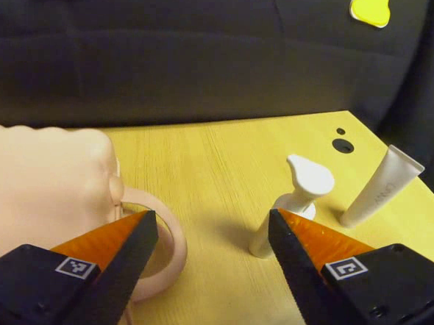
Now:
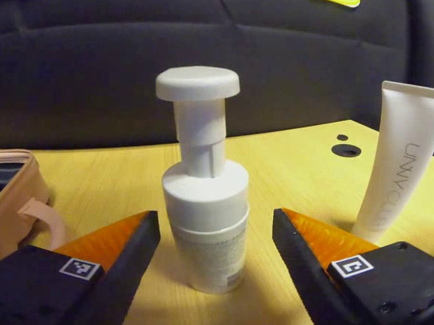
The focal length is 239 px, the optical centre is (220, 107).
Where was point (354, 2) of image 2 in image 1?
[383, 23]
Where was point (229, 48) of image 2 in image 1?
[270, 55]
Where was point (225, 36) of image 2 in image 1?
[272, 46]
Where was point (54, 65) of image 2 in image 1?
[108, 64]
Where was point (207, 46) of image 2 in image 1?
[255, 54]
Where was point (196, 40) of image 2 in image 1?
[248, 49]
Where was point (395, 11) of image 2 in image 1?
[409, 28]
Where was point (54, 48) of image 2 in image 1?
[109, 49]
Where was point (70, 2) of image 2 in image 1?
[132, 5]
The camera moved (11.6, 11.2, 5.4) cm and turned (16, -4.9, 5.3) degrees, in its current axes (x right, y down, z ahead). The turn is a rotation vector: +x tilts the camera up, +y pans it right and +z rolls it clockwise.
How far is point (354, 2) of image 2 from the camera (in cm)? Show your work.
Match in image 1: (383, 23)
Lens distortion: too large to triangulate
Estimated depth ≈ 40.3 cm
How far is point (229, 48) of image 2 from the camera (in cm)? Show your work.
Match in image 1: (270, 55)
Lens distortion: too large to triangulate
Estimated depth ≈ 38.3 cm
